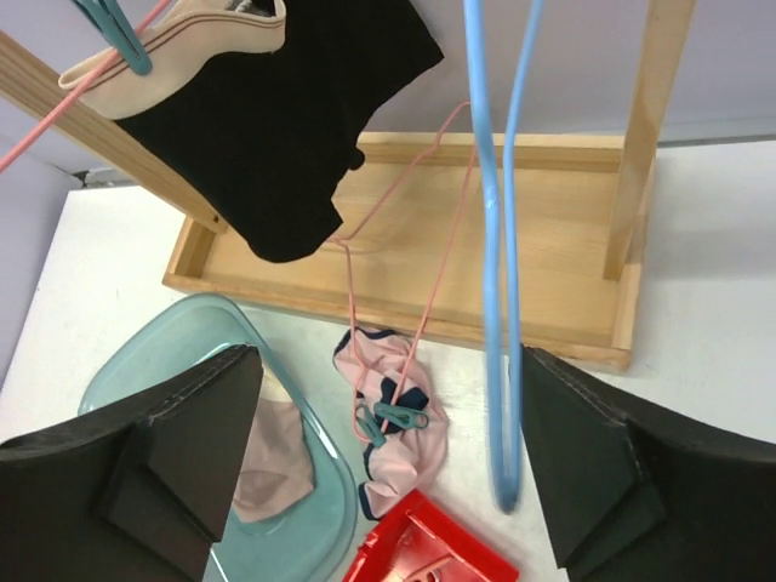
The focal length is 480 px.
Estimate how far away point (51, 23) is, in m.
0.517
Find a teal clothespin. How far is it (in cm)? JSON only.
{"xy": [405, 417], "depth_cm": 47.2}
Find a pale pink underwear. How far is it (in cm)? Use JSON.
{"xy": [410, 457], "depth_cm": 46.1}
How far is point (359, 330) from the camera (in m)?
0.540
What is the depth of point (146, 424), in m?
0.081
